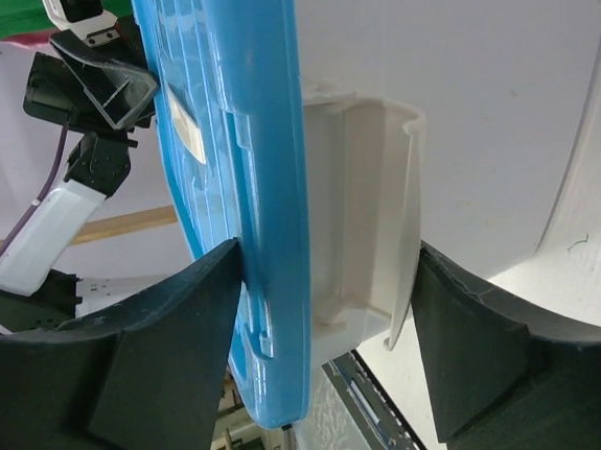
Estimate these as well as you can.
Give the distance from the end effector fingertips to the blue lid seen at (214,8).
Roughly 8.6 cm
